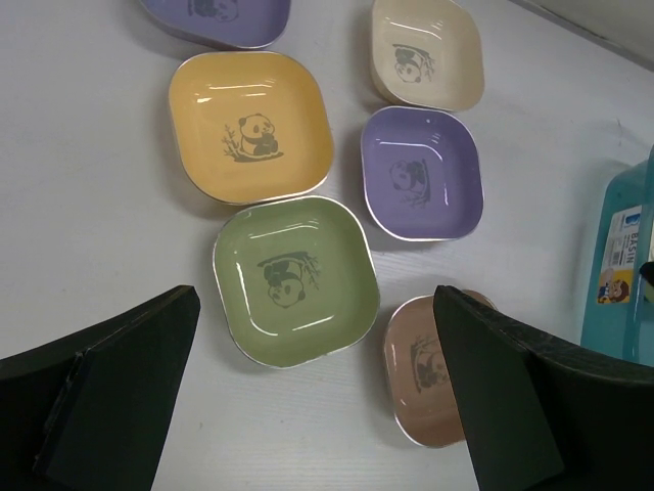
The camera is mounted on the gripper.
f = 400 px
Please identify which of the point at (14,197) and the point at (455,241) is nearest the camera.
The point at (14,197)
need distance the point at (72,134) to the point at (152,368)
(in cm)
Approximately 31.4 centimetres
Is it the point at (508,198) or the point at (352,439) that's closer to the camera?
The point at (352,439)
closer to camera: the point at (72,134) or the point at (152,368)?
The point at (152,368)
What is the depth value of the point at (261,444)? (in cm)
Approximately 35.2 centimetres
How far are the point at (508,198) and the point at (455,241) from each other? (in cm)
Approximately 10.0 centimetres
